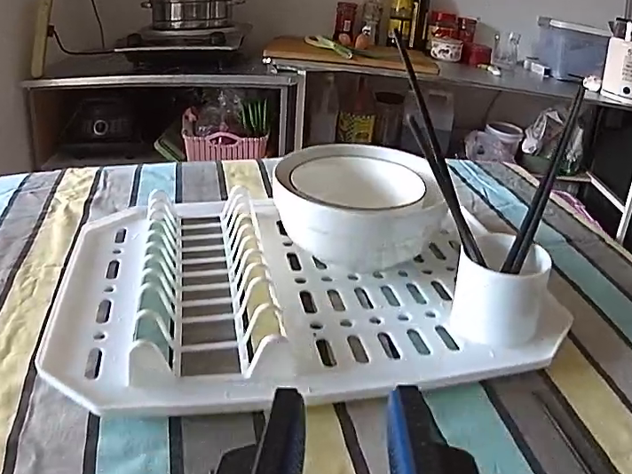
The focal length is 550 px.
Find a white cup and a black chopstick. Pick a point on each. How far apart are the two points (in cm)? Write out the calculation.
White cup: at (495, 307), depth ≈ 37.2 cm
Black chopstick: at (516, 258), depth ≈ 40.1 cm
Gap in the image plane ≈ 4.2 cm
Depth gap = 40.1 - 37.2 = 2.9 cm
Total distance = √(gap in the image plane² + depth gap²) = √(4.2² + 2.9²) = 5.1 cm
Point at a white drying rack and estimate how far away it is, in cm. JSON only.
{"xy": [195, 307], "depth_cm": 40.9}
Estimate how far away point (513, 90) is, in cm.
131.0
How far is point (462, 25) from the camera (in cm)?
162.2
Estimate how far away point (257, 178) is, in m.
0.645
